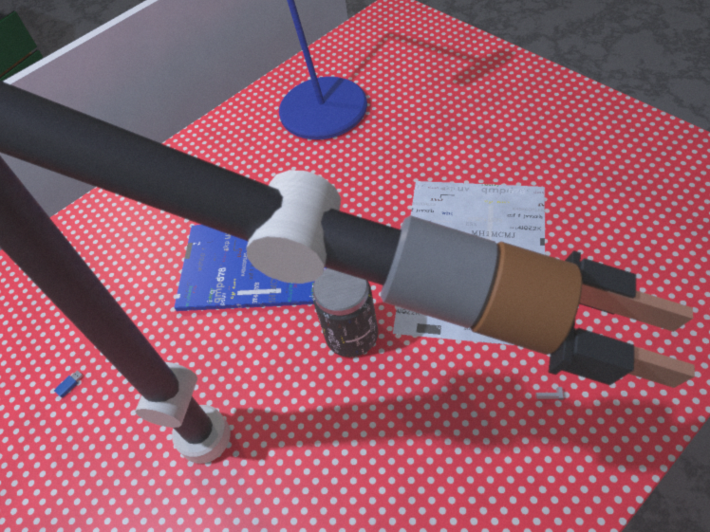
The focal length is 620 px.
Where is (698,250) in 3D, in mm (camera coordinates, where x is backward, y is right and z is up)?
(-908, 501, 22)

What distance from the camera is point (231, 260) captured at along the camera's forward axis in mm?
983

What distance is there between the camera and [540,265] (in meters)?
0.400

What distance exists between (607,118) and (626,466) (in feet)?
2.021

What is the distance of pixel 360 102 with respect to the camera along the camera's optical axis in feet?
3.796

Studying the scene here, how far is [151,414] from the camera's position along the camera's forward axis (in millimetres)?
687

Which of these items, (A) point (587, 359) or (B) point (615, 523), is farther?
(B) point (615, 523)

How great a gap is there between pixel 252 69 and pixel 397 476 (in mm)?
1069

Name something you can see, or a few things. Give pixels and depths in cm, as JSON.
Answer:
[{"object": "jar", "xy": [345, 313], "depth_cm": 77.5}, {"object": "USB stick", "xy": [67, 384], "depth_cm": 88.6}]

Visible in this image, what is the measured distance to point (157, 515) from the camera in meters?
0.772

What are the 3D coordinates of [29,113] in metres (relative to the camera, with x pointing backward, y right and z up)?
(-0.353, -0.188, 0.088)

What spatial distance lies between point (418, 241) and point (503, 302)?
6.6 cm

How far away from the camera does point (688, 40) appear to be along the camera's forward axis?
2456mm

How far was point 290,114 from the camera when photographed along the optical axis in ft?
3.809

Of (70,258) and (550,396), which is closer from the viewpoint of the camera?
(70,258)

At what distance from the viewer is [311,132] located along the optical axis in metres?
1.125

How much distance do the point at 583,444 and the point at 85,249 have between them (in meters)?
0.829

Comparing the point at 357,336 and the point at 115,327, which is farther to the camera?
the point at 357,336
